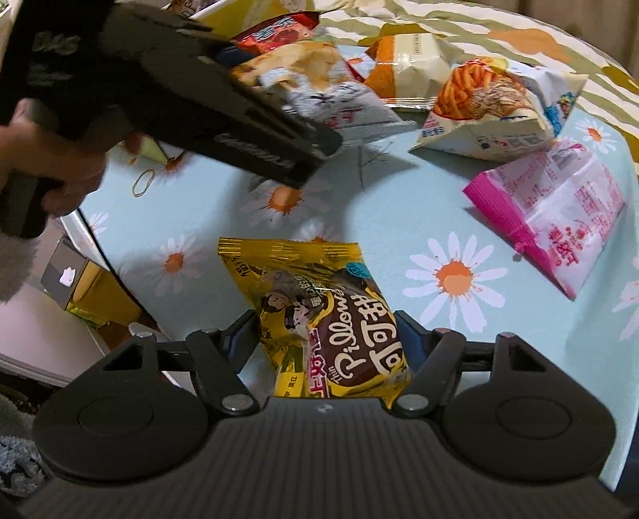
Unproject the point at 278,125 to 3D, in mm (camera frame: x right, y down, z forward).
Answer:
(-18, -50, 114)

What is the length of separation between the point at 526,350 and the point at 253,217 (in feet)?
0.641

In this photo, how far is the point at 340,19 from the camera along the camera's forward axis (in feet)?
2.599

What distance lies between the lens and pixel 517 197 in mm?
160

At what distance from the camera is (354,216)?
20.4 cm

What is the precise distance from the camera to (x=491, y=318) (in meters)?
0.154

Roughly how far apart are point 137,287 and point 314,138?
18.7cm

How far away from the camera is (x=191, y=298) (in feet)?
0.649

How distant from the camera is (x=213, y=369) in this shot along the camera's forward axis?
0.230 ft

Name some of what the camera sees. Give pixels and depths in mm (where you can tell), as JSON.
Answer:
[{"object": "daisy tablecloth", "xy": [380, 208], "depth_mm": 203}, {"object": "rubber band", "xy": [144, 184]}, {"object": "yellow cocoa pillow-snack bag", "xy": [320, 315], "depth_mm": 114}]

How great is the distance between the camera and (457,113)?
0.558ft

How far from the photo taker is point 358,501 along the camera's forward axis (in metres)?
0.033

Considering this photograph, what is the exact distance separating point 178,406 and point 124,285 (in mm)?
219

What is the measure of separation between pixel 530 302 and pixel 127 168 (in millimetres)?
427

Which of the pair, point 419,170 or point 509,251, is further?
point 419,170

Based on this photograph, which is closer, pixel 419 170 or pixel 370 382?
pixel 370 382

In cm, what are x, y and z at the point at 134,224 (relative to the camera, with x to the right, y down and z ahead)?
(-18.5, -2.3, 24.9)

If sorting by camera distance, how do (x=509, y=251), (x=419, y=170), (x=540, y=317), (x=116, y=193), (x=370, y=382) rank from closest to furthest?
(x=370, y=382), (x=540, y=317), (x=509, y=251), (x=419, y=170), (x=116, y=193)
